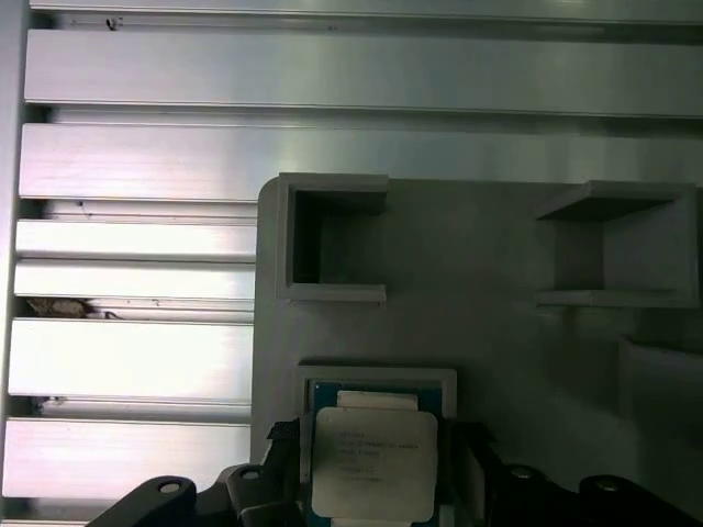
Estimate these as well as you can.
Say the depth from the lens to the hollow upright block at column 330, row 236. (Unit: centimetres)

16.8

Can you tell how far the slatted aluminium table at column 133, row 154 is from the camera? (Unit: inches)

6.9

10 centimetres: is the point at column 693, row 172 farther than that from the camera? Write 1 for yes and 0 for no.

1

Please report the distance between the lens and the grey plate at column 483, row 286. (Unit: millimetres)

167

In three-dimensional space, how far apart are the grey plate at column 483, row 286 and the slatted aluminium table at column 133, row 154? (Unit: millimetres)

150

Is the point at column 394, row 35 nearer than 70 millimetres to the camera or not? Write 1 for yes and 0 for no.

0

